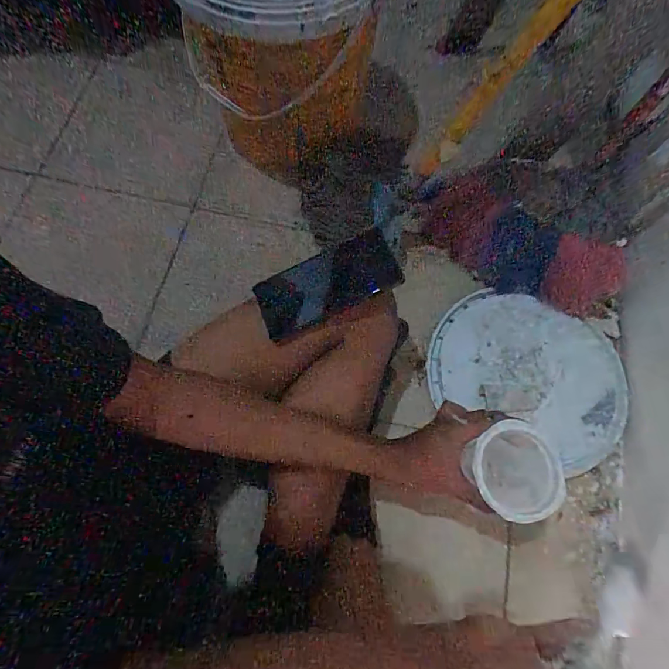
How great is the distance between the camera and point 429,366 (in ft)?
1.972

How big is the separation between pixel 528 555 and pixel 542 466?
8.92 inches

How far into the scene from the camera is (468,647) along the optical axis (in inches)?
16.07

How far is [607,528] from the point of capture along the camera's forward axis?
0.568 metres

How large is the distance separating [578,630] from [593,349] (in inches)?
15.35

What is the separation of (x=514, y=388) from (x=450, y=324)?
0.134 meters

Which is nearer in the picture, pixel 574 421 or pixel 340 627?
pixel 340 627

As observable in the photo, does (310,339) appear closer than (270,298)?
No

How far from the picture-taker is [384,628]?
1.444 ft

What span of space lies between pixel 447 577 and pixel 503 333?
35.9cm

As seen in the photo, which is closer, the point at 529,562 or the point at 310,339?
the point at 310,339

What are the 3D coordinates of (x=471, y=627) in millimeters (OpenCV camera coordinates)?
(140, 302, 415)

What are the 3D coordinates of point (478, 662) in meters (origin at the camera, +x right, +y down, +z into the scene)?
(0.143, 0.326, 0.400)

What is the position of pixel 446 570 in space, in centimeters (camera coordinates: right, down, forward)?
(15.2, 32.3, 54.8)

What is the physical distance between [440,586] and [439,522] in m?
0.085

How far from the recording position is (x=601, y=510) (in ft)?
1.877

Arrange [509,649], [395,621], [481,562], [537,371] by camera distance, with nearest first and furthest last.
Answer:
1. [509,649]
2. [395,621]
3. [481,562]
4. [537,371]

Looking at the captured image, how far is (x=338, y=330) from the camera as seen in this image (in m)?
0.452

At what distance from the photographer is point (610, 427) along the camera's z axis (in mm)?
579

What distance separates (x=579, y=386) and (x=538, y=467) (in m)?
0.244

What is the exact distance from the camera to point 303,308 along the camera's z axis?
0.422m

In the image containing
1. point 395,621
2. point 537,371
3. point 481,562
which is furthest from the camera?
point 537,371

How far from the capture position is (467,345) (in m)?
0.619
